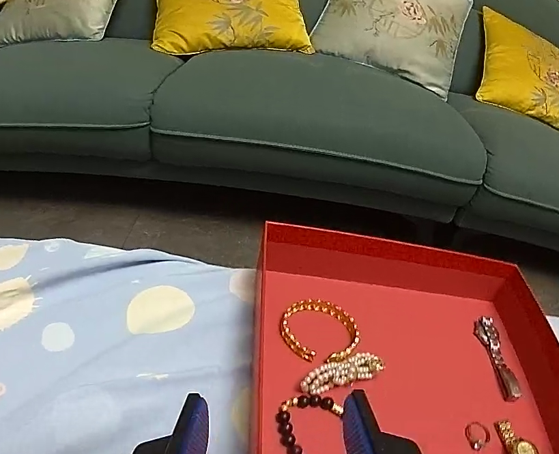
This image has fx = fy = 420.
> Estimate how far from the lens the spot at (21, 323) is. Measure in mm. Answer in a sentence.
From the viewpoint of this photo, the spot at (21, 323) is 263 millimeters away.
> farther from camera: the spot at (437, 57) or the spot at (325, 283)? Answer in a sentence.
Of the spot at (437, 57) and the spot at (325, 283), the more remote from the camera is the spot at (437, 57).
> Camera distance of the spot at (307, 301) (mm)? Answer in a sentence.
Measured from the camera, the spot at (307, 301) is 323 millimeters away.
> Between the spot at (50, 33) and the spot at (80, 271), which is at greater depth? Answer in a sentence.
Checking the spot at (50, 33) against the spot at (80, 271), the farther from the camera turns out to be the spot at (50, 33).
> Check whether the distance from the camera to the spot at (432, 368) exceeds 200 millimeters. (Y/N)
Y
